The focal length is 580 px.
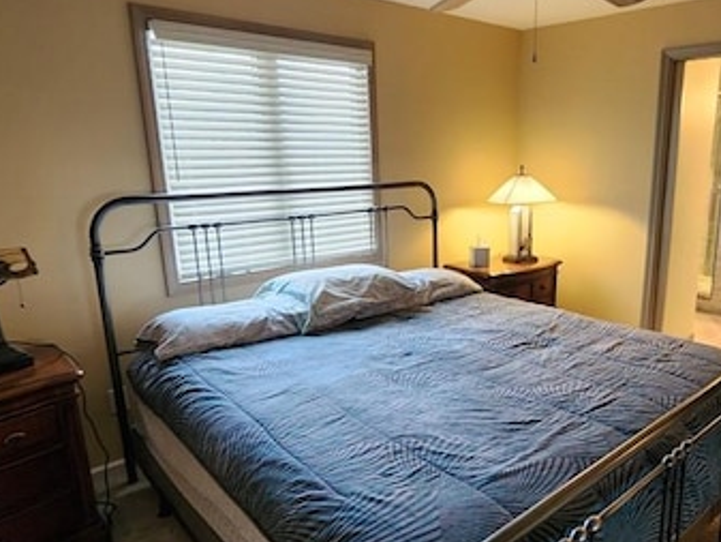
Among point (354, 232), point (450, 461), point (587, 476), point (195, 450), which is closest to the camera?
point (587, 476)

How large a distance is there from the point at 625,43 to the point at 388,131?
1.71 meters

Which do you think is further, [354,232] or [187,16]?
[354,232]

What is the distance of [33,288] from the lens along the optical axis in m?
2.76

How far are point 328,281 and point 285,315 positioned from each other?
296 mm

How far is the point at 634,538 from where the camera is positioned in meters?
1.45

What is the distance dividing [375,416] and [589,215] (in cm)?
292

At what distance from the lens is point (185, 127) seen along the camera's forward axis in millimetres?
3061

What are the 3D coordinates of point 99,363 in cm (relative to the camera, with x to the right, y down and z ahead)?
(-117, 44, 293)

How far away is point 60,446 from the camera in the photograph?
7.82 feet

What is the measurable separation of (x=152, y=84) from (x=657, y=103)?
2948 millimetres

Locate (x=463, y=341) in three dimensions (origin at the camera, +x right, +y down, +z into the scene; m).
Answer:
(0.48, 0.33, 2.56)

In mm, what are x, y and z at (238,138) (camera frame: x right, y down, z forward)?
(-592, -681, 3216)

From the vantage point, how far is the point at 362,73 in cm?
358

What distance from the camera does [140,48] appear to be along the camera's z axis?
2879 mm

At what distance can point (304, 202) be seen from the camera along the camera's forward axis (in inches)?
136

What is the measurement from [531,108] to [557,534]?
3.71 metres

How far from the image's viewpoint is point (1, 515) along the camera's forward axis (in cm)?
228

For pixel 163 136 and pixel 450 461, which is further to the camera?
pixel 163 136

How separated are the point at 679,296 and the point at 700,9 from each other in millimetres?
2002

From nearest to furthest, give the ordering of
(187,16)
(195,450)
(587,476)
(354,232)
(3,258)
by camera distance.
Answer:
(587,476)
(195,450)
(3,258)
(187,16)
(354,232)

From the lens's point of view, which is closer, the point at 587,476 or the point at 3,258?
the point at 587,476

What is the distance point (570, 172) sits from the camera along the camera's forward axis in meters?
4.16
